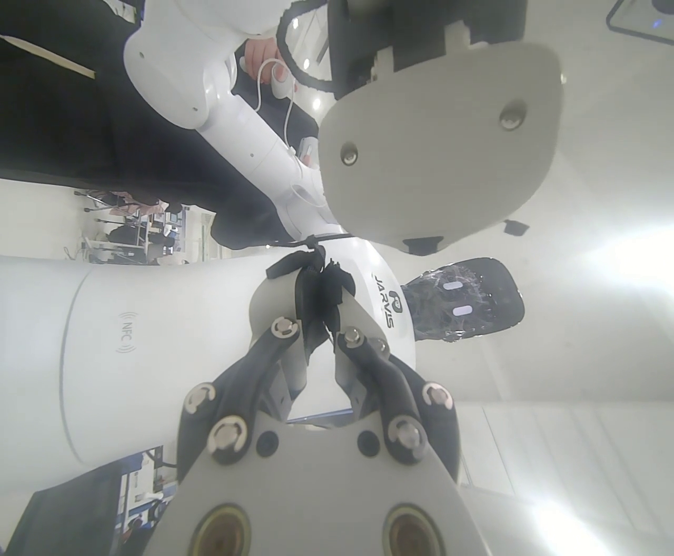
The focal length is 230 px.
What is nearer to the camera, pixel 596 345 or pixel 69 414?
pixel 69 414

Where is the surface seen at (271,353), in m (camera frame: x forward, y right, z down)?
(0.085, -0.019, 0.028)

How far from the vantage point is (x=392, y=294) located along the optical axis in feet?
1.059

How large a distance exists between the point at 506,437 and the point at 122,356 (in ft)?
18.185

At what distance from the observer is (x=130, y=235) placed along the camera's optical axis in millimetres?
3632

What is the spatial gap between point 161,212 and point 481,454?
6.748m

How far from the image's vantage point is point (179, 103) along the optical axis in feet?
0.988

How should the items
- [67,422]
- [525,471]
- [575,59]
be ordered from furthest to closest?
[525,471] → [575,59] → [67,422]

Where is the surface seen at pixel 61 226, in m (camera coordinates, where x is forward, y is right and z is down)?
(2.556, -2.863, -0.539)

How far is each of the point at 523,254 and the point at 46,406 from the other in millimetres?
5074

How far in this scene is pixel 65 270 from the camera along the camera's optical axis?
0.226 m

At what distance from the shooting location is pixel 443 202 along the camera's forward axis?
0.210 feet

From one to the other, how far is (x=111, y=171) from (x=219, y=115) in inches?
14.53

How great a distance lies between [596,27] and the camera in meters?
2.802

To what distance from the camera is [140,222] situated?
12.040 ft

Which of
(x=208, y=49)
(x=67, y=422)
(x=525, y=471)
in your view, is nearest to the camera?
(x=67, y=422)

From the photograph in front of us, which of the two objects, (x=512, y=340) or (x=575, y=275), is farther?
(x=512, y=340)

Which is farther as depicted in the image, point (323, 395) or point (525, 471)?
point (525, 471)

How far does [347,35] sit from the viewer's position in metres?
0.068

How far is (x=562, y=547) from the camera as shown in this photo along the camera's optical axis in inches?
111.69

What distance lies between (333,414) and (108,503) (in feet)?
7.266

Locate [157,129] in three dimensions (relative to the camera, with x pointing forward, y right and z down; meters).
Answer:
(0.498, -0.353, -0.310)

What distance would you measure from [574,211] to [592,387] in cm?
242.5
